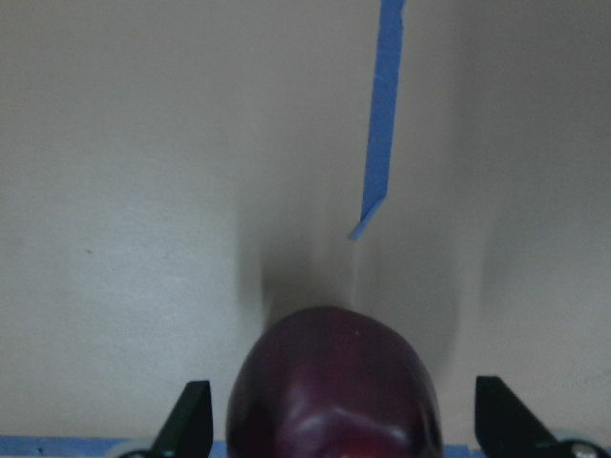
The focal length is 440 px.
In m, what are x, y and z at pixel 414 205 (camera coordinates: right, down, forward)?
(0.044, -0.010, 0.183)

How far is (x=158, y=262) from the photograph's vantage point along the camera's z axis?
0.597 feet

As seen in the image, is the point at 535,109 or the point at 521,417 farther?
the point at 535,109

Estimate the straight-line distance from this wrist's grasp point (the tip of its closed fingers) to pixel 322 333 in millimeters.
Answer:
20

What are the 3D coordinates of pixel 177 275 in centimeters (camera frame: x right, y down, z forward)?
(-5.4, 1.9, 18.3)

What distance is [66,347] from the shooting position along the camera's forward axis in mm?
186

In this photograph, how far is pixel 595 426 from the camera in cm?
20.4

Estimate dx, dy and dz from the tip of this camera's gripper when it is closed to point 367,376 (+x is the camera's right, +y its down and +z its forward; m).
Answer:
(0.008, -0.008, -0.011)

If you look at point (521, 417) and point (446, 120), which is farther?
point (446, 120)

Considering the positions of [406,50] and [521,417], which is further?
[406,50]

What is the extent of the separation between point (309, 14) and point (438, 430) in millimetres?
166

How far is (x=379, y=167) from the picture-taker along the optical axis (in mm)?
180

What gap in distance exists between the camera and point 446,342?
19.3cm

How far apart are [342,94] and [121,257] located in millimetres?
110

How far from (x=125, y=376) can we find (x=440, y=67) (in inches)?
7.17

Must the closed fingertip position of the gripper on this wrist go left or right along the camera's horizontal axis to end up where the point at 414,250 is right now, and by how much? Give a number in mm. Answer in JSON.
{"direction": "right", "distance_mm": 33}

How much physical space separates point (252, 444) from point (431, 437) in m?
0.06

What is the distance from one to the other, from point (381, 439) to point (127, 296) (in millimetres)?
114

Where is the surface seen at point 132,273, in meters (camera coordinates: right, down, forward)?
(-0.072, 0.018, 0.182)

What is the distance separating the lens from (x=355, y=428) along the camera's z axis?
0.14 m

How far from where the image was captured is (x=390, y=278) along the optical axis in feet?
0.62

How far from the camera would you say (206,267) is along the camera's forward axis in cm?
18.3

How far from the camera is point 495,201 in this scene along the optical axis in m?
0.18

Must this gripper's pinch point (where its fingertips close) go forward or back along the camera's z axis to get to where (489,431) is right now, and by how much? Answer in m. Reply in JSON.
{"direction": "back", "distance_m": 0.026}

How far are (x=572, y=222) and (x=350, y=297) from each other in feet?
0.32
